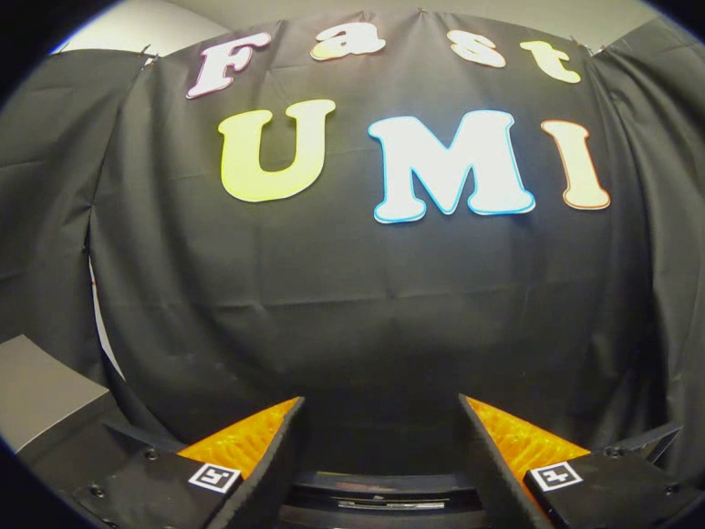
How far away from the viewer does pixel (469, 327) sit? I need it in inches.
Around 24.0 in.
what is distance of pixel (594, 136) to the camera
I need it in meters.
Roughly 0.550 m from the viewpoint.
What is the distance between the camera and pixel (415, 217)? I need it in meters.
Pixel (415, 217) sits about 0.635 m away.
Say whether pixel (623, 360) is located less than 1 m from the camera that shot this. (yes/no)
Yes
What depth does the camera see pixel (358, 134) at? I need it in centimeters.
I'd say 67.5 cm.
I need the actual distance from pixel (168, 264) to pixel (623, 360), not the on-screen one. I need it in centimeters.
Roughly 131.2 cm in a straight line.
